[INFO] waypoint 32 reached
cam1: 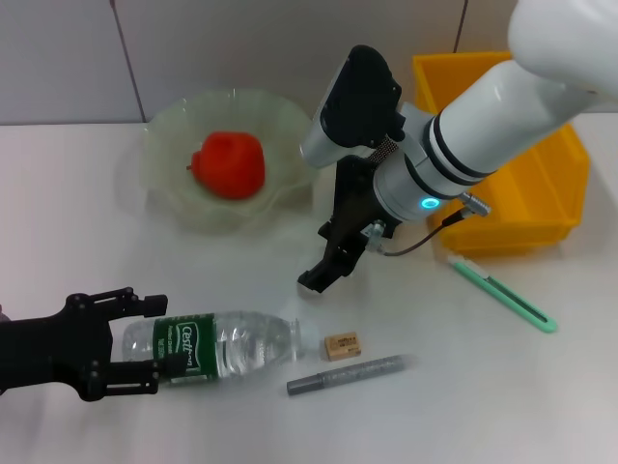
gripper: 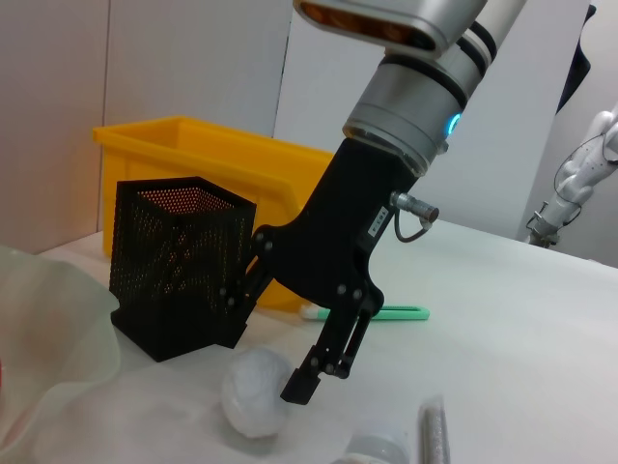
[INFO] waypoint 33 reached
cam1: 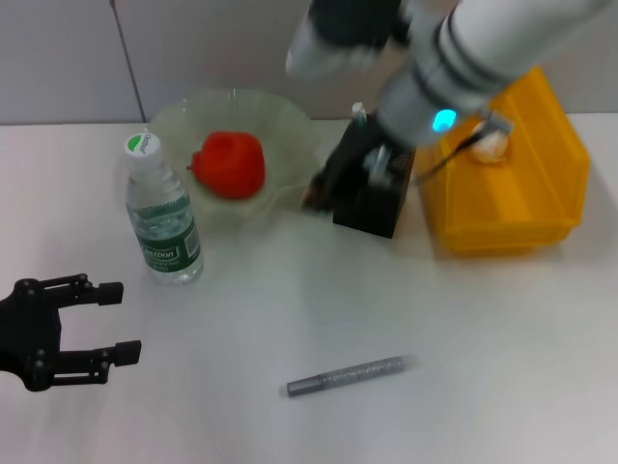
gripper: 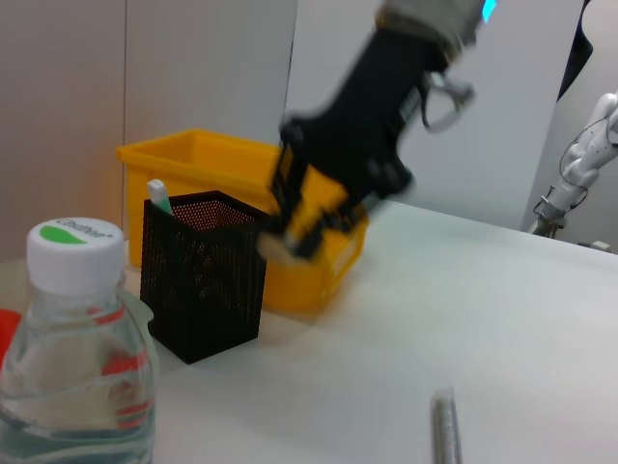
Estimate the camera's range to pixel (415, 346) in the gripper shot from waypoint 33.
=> roughly 20.3 inches
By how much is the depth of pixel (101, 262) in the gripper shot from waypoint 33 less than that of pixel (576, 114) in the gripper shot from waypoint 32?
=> 89.7 inches
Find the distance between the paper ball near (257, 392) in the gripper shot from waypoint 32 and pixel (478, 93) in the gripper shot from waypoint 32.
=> roughly 25.4 inches
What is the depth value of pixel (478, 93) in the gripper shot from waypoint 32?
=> roughly 33.1 inches
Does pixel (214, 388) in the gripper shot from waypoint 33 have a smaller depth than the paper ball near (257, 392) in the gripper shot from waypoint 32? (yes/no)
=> no
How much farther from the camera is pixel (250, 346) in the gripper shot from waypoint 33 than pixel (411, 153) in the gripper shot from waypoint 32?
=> 6.6 inches
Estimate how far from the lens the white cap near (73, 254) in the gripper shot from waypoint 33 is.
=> roughly 7.8 inches
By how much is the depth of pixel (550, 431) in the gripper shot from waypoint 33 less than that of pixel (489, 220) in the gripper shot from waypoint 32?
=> 18.0 inches
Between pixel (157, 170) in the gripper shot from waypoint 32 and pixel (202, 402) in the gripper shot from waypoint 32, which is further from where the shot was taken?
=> pixel (157, 170) in the gripper shot from waypoint 32
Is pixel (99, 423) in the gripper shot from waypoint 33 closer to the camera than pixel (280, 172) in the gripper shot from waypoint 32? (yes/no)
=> yes
